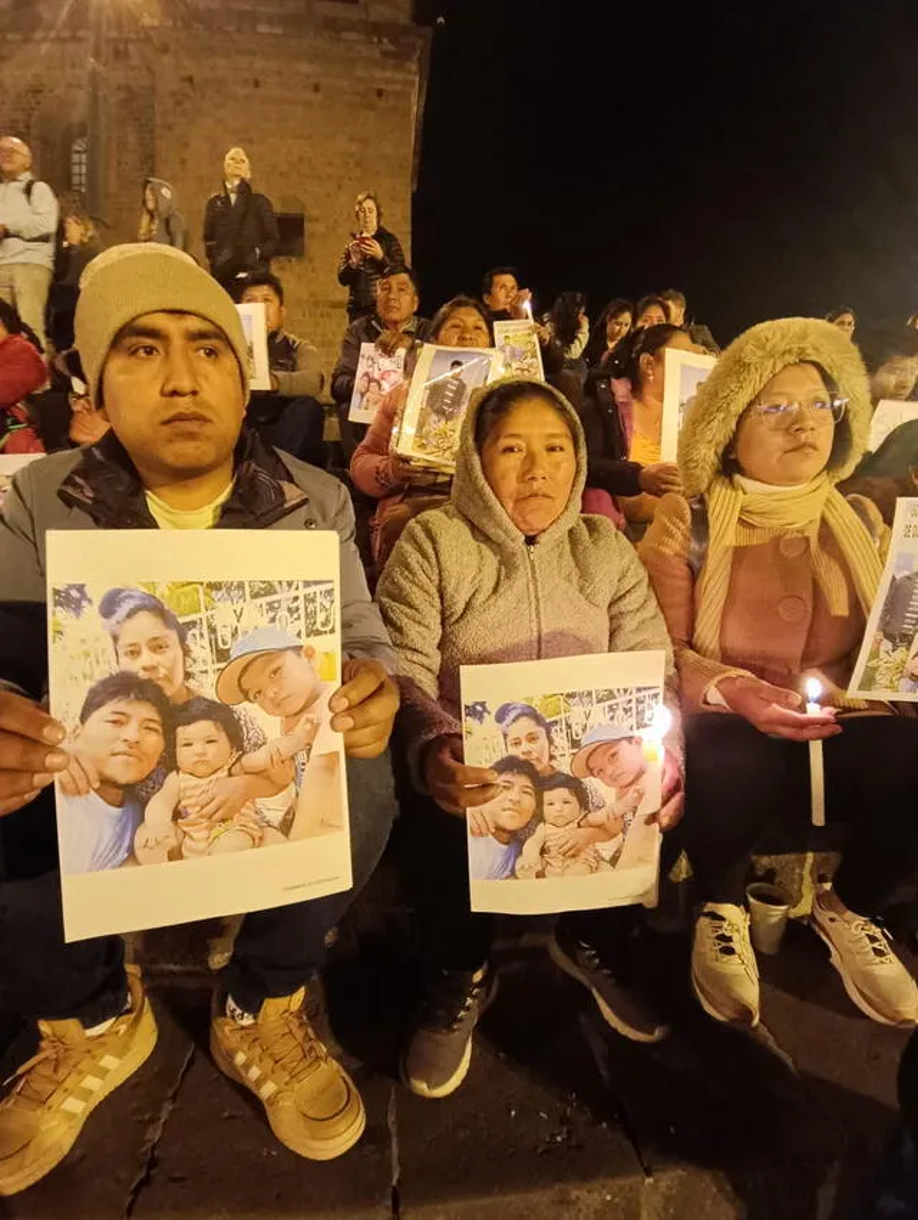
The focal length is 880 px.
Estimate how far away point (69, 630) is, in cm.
81.2
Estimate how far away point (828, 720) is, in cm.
111.2
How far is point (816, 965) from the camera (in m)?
1.196
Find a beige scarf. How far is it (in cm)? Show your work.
Location: (782, 518)
Edges: (706, 559), (867, 531)
Size in pixels = √((867 - 706)² + (559 - 531)²) = 163 px
Physical size ≈ 22.0 cm
Depth = focal length · physical size / size in pixels = 880 · 22.0 / 163 = 118.8 cm
